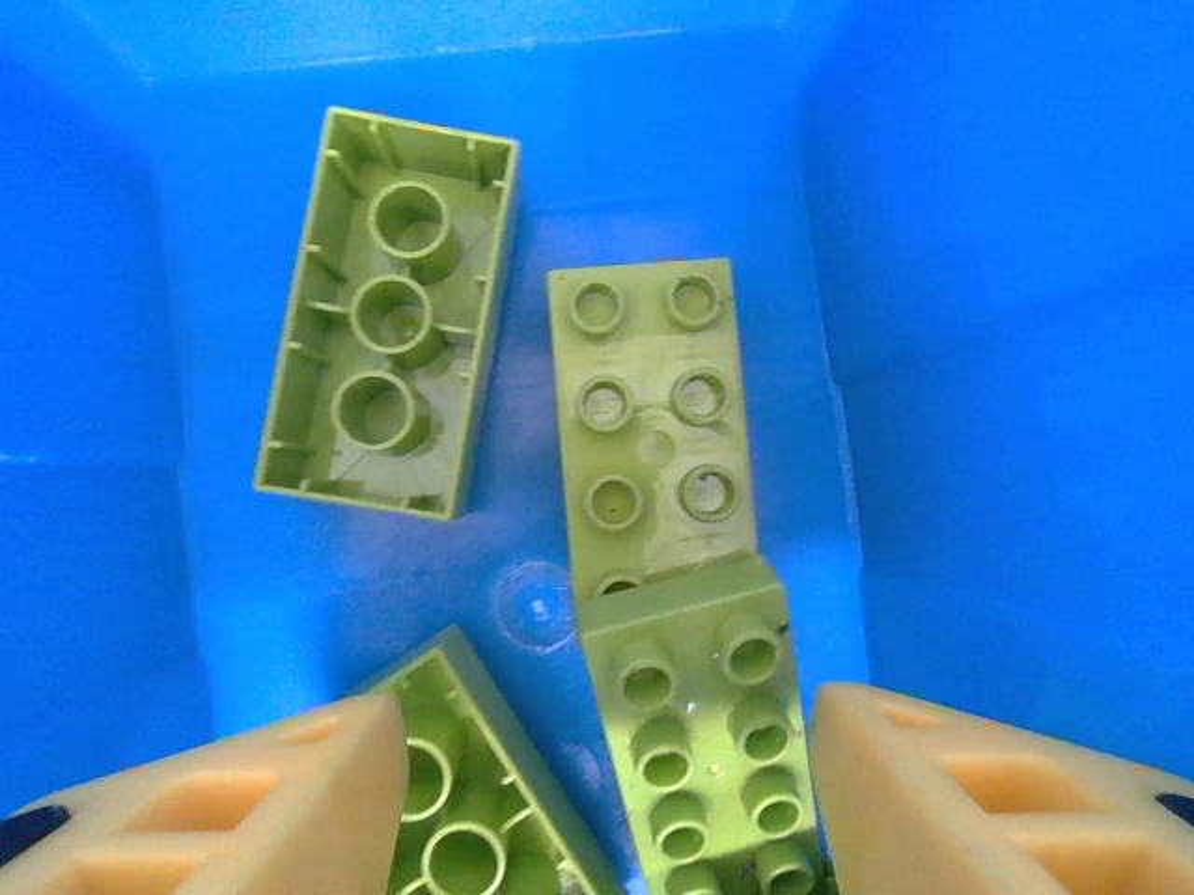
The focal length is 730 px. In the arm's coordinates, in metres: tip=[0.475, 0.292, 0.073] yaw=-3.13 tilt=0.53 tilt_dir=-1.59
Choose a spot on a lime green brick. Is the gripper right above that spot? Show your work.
Lime green brick: pixel (491, 825)
Where the gripper would land: (605, 691)
Error right in the image ≈ -0.018 m
Error up in the image ≈ -0.021 m
Image right, in the arm's axes = (cos(yaw), sin(yaw)) = (cos(-3.13), sin(-3.13)) = (-1.000, -0.012)
Image up, in the arm's axes = (-sin(yaw), cos(yaw)) = (0.012, -1.000)
Move = error right × image right + error up × image up = -0.018 × (-1.000, -0.012) + (-0.021) × (0.012, -1.000) = (0.018, 0.021) m
Goal = tip + move = (0.475, 0.292) + (0.018, 0.021) = (0.493, 0.313) m
Distance to move = √(0.018² + 0.021²) = 0.028 m
Lined up (within 0.02 m)? 0.028 ≥ 0.02, so no
